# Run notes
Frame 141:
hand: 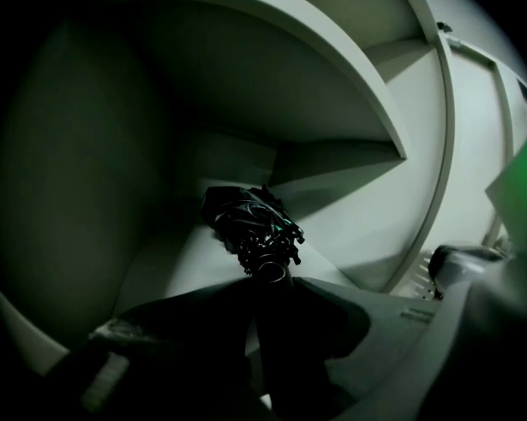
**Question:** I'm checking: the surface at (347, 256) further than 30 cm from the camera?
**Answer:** No

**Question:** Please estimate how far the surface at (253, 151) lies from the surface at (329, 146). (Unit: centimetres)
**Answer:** Approximately 22.0 cm

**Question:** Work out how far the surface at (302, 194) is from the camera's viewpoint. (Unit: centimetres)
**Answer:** Approximately 28.0 cm

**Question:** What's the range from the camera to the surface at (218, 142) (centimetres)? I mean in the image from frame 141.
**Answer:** Approximately 31.7 cm

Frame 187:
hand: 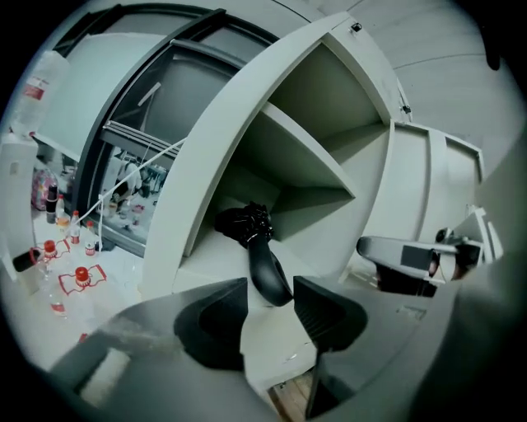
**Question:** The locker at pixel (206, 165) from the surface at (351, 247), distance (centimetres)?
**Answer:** Approximately 26.0 cm

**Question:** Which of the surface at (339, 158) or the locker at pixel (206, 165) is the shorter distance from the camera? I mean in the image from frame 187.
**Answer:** The locker at pixel (206, 165)

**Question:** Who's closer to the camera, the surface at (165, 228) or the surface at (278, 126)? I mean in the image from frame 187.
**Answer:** The surface at (165, 228)

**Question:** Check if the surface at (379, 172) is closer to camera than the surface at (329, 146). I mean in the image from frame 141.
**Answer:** Yes

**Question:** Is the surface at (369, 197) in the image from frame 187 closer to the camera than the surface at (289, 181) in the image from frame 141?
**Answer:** Yes

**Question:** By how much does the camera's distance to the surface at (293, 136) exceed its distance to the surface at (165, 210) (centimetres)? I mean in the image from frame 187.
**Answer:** Approximately 8.4 cm

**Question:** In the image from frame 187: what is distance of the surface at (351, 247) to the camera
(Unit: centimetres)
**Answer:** Approximately 20.5 cm

